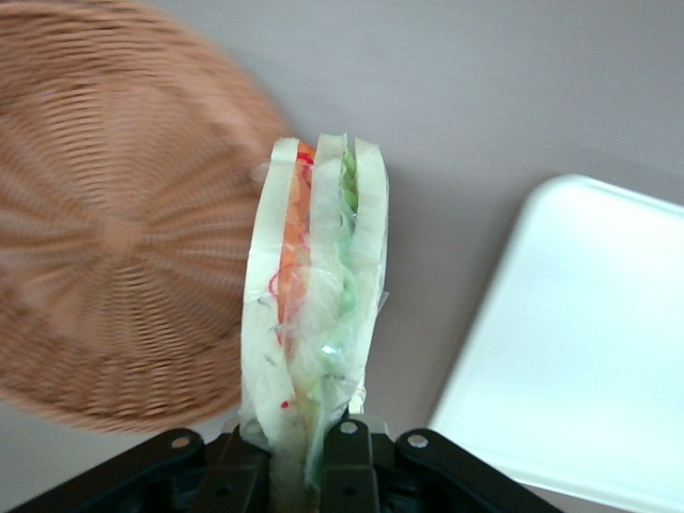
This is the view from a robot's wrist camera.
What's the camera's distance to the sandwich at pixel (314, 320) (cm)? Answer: 11.7 cm
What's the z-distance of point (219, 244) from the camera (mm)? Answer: 305 mm
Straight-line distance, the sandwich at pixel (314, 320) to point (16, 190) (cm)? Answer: 29.8 cm
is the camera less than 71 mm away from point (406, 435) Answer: No
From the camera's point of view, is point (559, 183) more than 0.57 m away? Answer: No
